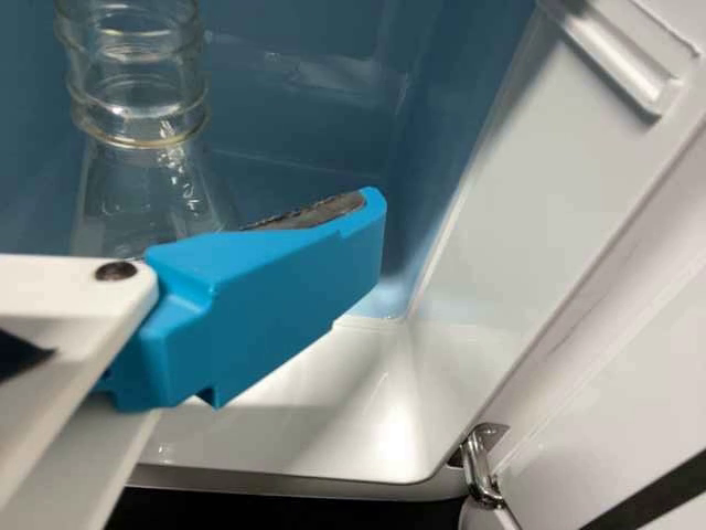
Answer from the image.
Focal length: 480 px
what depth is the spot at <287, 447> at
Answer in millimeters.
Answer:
193 millimeters.
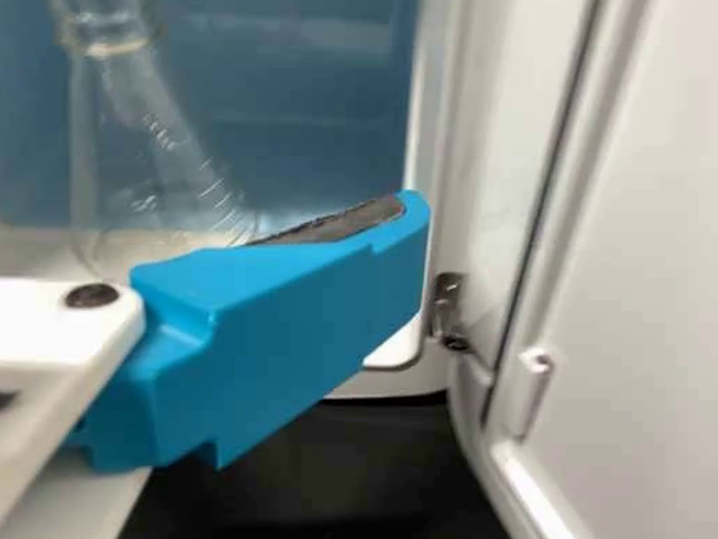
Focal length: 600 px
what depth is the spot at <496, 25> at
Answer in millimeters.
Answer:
158 millimeters.
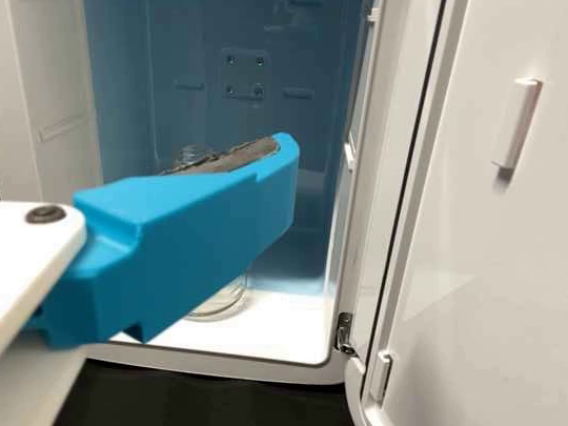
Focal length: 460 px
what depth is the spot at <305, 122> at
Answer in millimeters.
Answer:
478 millimeters.
